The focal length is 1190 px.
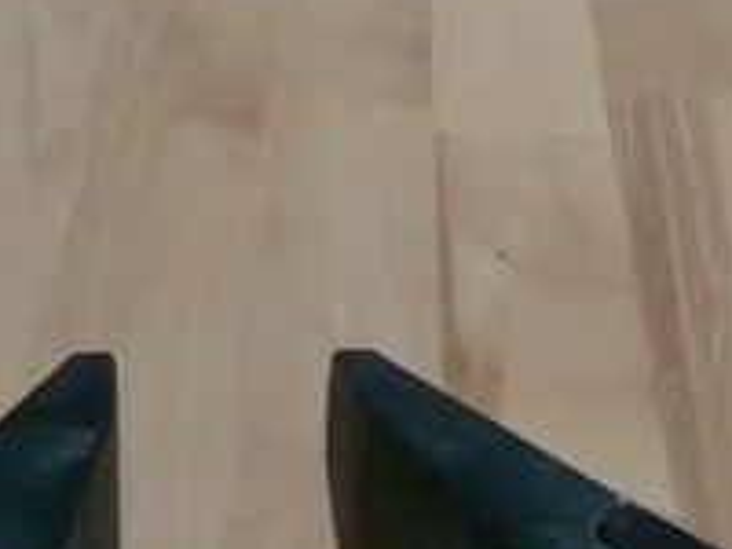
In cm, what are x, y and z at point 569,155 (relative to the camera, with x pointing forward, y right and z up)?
(33.3, 5.2, 3.2)

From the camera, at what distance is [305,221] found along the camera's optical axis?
309 mm

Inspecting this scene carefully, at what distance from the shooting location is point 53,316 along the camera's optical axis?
28.2cm

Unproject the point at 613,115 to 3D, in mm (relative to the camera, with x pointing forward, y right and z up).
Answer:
(345, 65, 44)

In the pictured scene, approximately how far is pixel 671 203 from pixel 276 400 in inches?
4.72

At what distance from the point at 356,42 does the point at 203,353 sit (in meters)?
0.12

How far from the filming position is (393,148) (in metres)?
0.33

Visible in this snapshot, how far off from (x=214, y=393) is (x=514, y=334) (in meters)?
0.07

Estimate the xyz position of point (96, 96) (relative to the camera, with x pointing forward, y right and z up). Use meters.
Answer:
(0.329, -0.077, 0.051)

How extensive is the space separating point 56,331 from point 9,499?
0.21m

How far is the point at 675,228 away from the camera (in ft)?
1.05

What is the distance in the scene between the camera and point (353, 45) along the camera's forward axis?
352 millimetres

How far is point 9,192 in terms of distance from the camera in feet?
1.00

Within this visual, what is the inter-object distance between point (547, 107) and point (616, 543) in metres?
0.28

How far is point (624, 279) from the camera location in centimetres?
30.9

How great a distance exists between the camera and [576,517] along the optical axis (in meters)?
0.08

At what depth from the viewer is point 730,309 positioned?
0.31 meters
